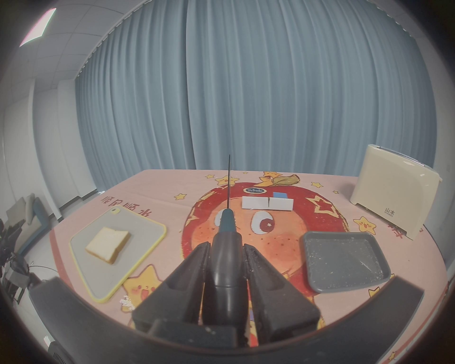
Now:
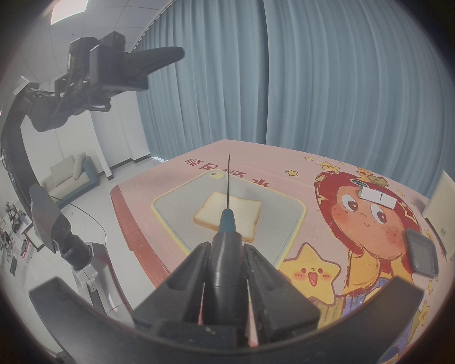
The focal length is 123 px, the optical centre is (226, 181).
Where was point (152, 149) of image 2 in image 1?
[98, 183]
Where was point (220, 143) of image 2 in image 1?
[139, 175]
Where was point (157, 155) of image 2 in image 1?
[103, 189]
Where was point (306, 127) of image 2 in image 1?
[229, 142]
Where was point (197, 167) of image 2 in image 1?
[108, 204]
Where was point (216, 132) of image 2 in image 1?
[151, 159]
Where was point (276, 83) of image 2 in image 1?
[196, 106]
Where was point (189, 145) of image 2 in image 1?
[130, 176]
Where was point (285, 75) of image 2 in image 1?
[203, 97]
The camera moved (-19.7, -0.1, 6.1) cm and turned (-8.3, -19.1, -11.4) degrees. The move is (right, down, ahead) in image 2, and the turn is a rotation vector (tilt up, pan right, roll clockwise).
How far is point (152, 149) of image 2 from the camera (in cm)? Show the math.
Same point in image 1: (98, 183)
Lens distortion: too large to triangulate
Depth ~ 264.1 cm
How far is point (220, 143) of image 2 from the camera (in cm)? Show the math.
Same point in image 1: (139, 175)
Lens distortion: too large to triangulate
Depth ~ 61.0 cm
